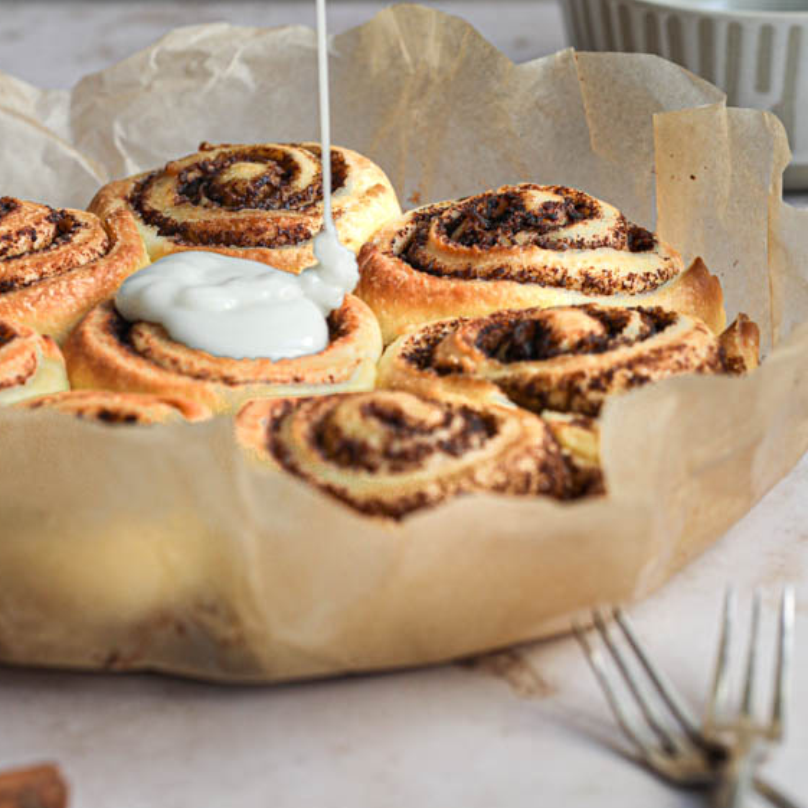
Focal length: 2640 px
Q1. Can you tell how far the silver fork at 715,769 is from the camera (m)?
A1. approximately 0.574 m

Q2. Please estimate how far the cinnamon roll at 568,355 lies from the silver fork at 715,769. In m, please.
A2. approximately 0.156 m

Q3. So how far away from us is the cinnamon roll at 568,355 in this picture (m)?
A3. approximately 0.703 m

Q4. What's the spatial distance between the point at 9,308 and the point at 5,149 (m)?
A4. approximately 0.146 m

